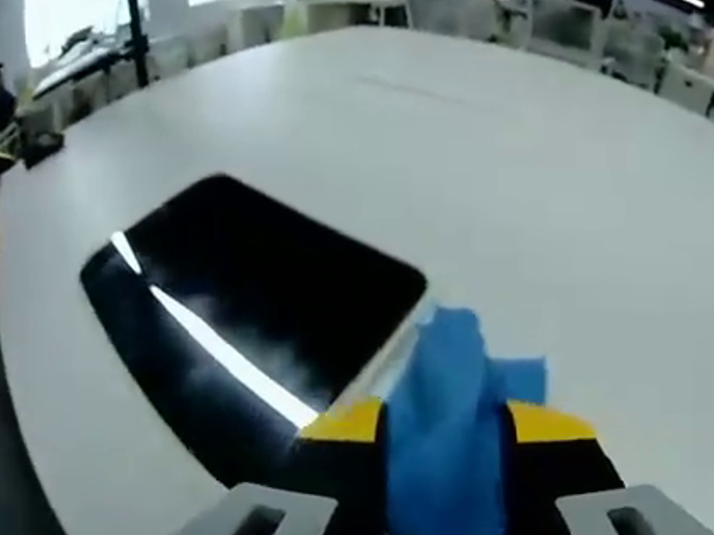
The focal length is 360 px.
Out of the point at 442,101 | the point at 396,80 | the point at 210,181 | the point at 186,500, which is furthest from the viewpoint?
the point at 396,80

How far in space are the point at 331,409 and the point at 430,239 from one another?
0.445 ft

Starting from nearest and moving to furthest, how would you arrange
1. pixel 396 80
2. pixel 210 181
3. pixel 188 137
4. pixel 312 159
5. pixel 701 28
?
pixel 210 181
pixel 312 159
pixel 188 137
pixel 396 80
pixel 701 28

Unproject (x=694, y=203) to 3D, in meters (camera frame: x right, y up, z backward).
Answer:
(0.371, 0.067, -0.266)

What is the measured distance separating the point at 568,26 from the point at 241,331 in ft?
7.114

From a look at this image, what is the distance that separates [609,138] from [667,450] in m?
0.419

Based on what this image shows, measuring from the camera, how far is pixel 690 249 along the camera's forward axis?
21.6 cm

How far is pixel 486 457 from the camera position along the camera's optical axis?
12.0 centimetres

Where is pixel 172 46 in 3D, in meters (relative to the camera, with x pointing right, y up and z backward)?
(-2.497, 2.655, -3.511)

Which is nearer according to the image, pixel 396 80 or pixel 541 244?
pixel 541 244

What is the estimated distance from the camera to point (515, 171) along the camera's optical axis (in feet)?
1.005

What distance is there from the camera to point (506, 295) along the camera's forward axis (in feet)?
0.661

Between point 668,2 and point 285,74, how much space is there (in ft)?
18.666

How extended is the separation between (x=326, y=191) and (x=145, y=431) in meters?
0.219

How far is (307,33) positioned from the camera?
3.305 metres

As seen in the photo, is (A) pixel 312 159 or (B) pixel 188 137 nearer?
(A) pixel 312 159

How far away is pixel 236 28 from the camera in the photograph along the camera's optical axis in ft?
12.463

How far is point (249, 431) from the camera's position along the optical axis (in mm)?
147

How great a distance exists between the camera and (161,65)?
353.2 cm

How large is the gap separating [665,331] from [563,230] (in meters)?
0.111

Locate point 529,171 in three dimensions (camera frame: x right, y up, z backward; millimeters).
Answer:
(162, 92, -306)

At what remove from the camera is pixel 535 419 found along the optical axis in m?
0.087

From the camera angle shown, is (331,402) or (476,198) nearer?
(331,402)
